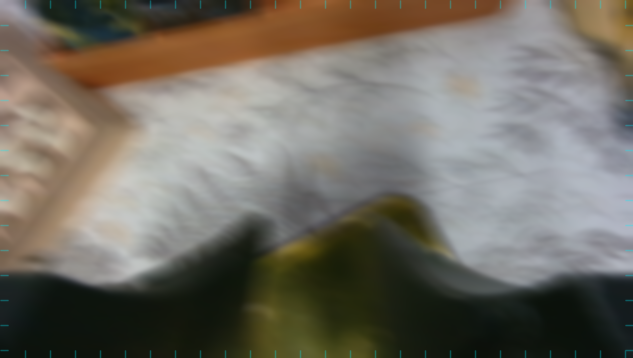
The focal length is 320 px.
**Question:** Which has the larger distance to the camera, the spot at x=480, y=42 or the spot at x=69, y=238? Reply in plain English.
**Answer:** The spot at x=69, y=238, I'd say.

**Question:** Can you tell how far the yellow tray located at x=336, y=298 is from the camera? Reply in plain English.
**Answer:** Somewhere near 0.226m.

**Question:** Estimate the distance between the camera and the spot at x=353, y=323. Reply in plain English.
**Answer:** Looks like 0.221m.

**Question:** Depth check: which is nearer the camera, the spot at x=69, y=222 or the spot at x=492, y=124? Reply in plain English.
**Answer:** Closer: the spot at x=492, y=124

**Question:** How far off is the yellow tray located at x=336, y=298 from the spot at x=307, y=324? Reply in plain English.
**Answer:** Somewhere around 0.028m.

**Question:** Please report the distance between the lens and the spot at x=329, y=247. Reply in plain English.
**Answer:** It's roughly 0.233m from the lens.

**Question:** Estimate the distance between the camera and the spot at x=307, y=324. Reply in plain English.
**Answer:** Roughly 0.227m from the viewpoint.

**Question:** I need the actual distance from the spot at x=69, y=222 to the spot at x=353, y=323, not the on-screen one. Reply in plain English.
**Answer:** Somewhere around 0.251m.

